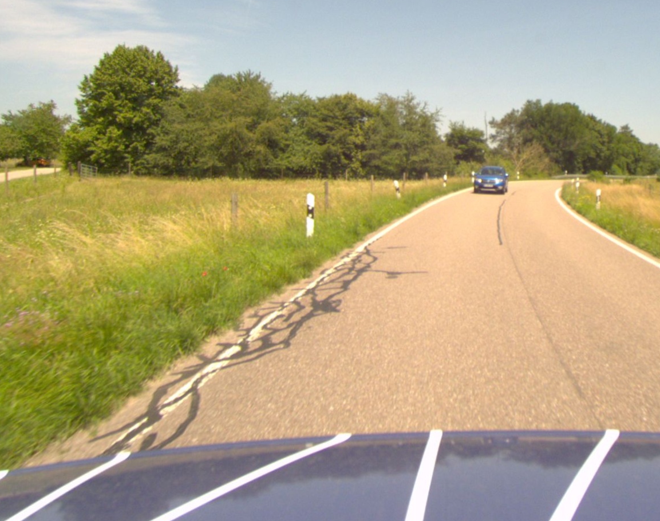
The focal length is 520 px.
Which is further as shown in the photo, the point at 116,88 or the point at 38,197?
the point at 116,88

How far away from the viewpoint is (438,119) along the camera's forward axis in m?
57.2

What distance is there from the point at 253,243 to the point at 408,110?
51643mm

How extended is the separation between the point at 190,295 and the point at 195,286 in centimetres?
59

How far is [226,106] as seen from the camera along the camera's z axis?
52563 millimetres

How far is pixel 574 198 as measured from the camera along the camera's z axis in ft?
72.4

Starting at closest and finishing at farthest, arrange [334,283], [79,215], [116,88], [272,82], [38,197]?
[334,283] → [79,215] → [38,197] → [116,88] → [272,82]

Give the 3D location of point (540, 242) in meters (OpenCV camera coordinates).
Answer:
(4.67, -0.34, 10.98)

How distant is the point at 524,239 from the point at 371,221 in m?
3.70

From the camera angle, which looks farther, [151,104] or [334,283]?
[151,104]

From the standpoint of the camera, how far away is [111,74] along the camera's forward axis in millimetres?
49519

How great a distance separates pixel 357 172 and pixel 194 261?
4809 cm

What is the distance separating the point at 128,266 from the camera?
326 inches

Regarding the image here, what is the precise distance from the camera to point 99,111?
50.4m

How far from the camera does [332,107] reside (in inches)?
2184

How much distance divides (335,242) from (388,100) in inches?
2100

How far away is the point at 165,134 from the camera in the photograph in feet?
162

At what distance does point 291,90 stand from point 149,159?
632 inches

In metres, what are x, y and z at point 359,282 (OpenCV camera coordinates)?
(0.48, 0.31, 7.80)

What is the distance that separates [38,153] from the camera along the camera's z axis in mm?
74115

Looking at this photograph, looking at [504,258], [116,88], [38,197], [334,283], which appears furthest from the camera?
[116,88]

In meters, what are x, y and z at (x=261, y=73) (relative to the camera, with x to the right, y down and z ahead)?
(-7.11, -19.92, 55.86)
